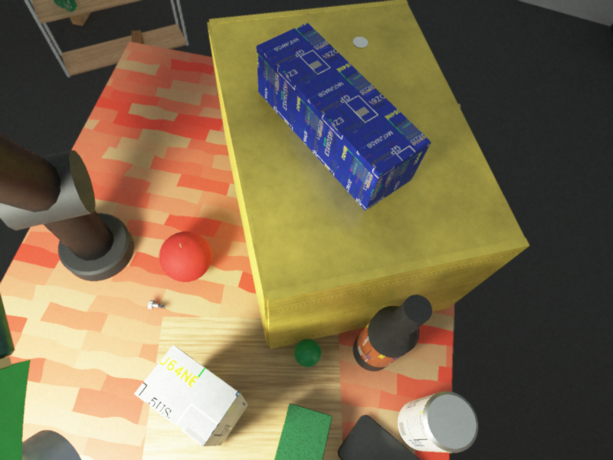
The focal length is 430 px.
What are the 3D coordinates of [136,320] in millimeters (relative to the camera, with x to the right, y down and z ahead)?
(-256, 136, 651)

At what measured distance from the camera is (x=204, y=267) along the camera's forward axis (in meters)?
0.647

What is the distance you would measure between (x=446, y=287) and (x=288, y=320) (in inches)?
8.28

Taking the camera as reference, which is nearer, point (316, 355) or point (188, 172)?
point (316, 355)

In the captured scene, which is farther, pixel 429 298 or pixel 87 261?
pixel 87 261

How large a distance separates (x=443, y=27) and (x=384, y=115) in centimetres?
227.3

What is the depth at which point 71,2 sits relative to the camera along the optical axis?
1.794 m

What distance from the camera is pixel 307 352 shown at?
60.8cm

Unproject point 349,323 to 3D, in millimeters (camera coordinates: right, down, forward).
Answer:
(61, 132, 613)

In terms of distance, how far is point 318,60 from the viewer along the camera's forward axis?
0.475 metres

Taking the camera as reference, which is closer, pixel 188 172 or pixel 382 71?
pixel 382 71

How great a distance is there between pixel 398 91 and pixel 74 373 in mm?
592

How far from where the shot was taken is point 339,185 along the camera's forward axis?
49.1cm

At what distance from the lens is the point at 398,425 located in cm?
60.3

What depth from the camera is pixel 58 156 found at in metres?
0.508

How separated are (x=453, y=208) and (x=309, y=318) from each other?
21.4 centimetres

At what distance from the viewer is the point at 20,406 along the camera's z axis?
26.6 cm
